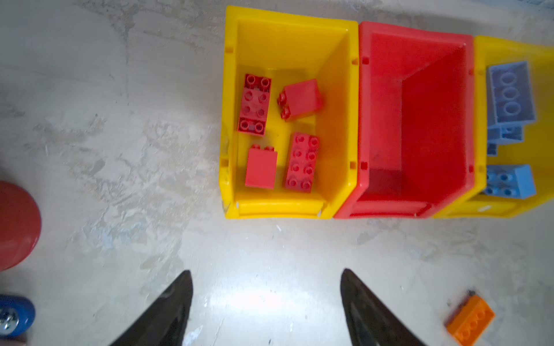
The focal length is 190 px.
Can you tell which is nearer the fingertips, the empty red bin near <386, 105> or the yellow bin near <229, 119>? Use a full sentence.

Checking the empty red bin near <386, 105> against the yellow bin near <229, 119>, the one nearer my gripper is the yellow bin.

